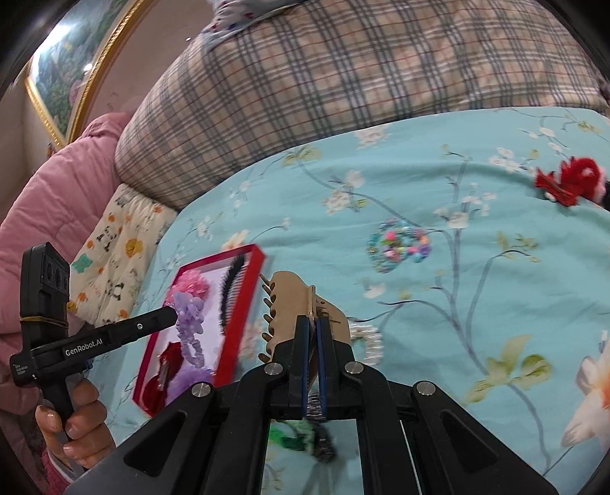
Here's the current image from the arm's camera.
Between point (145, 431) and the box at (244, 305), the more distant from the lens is the box at (244, 305).
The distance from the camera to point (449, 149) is 25.0 centimetres.
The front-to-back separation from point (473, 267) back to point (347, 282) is 9.2 centimetres.
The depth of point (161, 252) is 54.9 centimetres.
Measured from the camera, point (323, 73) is 31.6 centimetres away.
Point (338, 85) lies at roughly 32.6 centimetres from the camera.
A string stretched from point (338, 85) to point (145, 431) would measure 46.8 centimetres.
